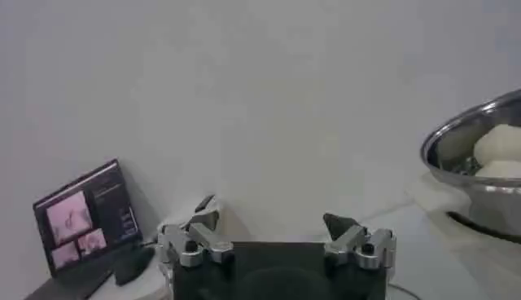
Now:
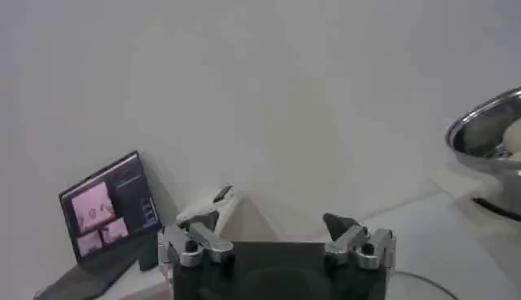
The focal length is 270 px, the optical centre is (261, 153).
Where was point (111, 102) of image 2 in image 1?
[91, 109]
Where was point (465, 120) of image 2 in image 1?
[438, 133]
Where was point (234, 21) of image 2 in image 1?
[217, 31]
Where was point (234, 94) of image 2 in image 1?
[217, 103]
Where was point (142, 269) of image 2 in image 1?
[118, 283]
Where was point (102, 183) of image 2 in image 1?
[80, 192]
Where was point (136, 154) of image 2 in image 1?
[116, 162]
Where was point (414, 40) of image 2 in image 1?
[392, 53]
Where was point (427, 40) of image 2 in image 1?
[404, 54]
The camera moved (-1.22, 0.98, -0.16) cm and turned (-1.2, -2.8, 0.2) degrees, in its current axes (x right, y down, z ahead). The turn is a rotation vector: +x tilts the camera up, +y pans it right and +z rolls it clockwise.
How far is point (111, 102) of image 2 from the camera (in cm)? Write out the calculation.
Same point in image 1: (91, 109)
Lens distortion: small
With the camera's turn undone = (91, 109) rotated by (1.2, 2.8, -0.2) degrees = (108, 105)
Disparity in x = 108 − 111 = -3 px, too small to triangulate
Depth ≈ 82.8 cm
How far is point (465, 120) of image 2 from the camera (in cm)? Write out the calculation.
Same point in image 1: (438, 133)
Lens distortion: small
With the camera's turn undone = (438, 133) rotated by (1.2, 2.8, -0.2) degrees = (458, 126)
Disparity in x = 458 − 465 = -7 px, too small to triangulate
Depth ≈ 41.3 cm
